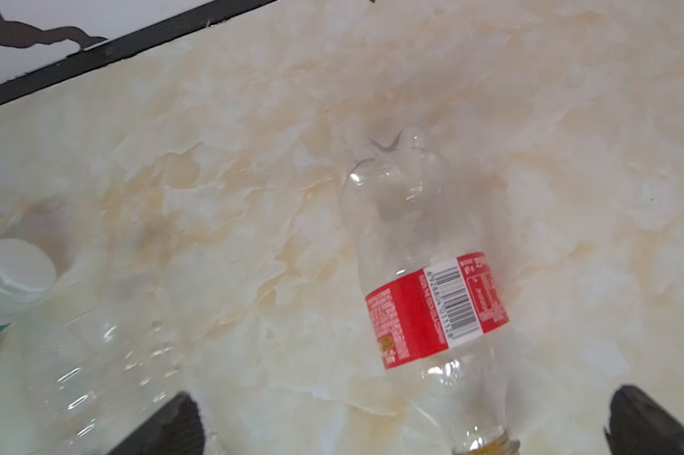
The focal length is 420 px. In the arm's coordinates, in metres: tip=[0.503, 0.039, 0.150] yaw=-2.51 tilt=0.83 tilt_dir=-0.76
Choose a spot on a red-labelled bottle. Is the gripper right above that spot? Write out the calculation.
Red-labelled bottle: at (431, 316)
Spot straight below the gripper: (440, 375)
Error right in the picture ~ -0.003 m
Error up in the picture ~ 0.022 m
Picture right, in the arm's axes = (cos(yaw), sin(yaw)) = (cos(-2.51), sin(-2.51)) = (-0.807, -0.590)
Picture up, in the arm's axes = (-sin(yaw), cos(yaw)) = (0.590, -0.807)
Move = error right * picture right + error up * picture up = -0.003 * (-0.807, -0.590) + 0.022 * (0.590, -0.807) = (0.015, -0.016) m
Target = tip + move = (0.503, 0.039) + (0.015, -0.016) = (0.518, 0.023) m
Length of the move = sqrt(0.015**2 + (-0.016)**2) = 0.022 m
Lined up (within 0.02 m)? 0.022 >= 0.02, so no
